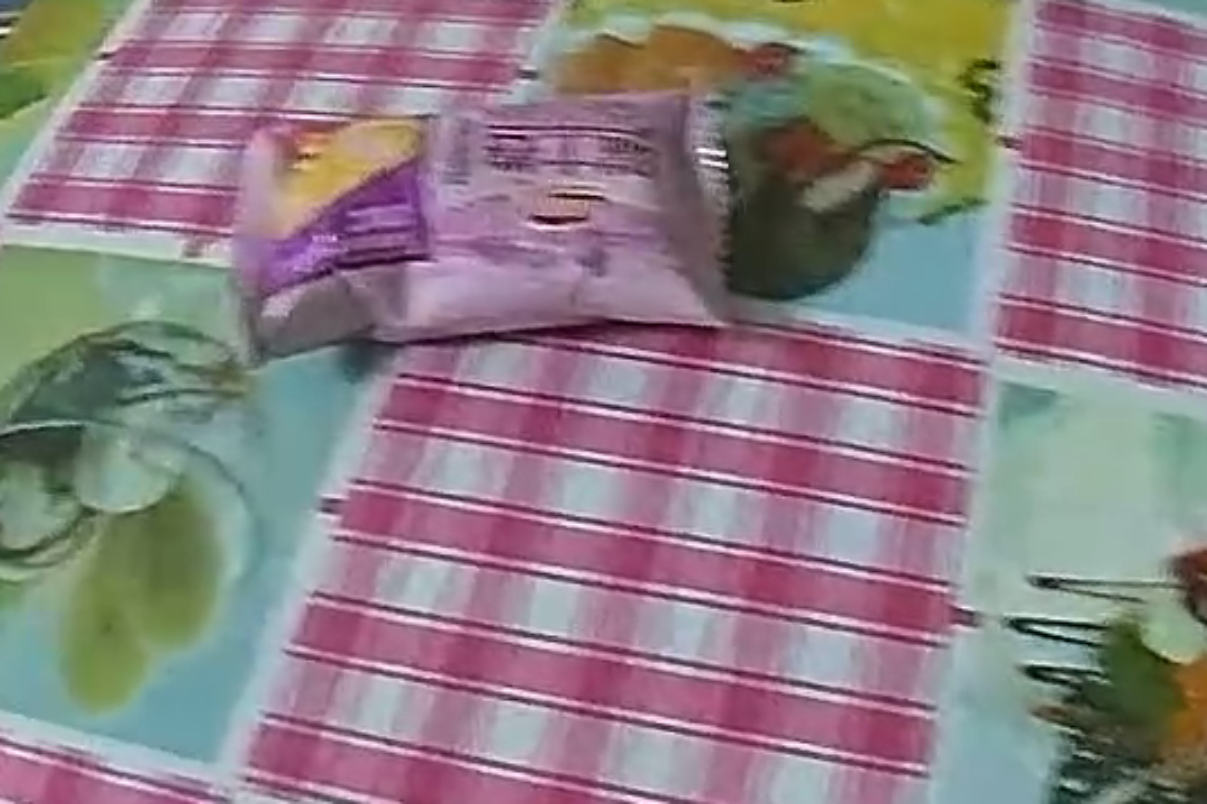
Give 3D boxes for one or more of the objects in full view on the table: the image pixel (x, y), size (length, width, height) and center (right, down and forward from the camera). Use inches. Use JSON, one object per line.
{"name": "purple snack package", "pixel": [540, 214], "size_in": [3.9, 2.0, 1.5], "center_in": [-1.0, -1.3, 11.2]}

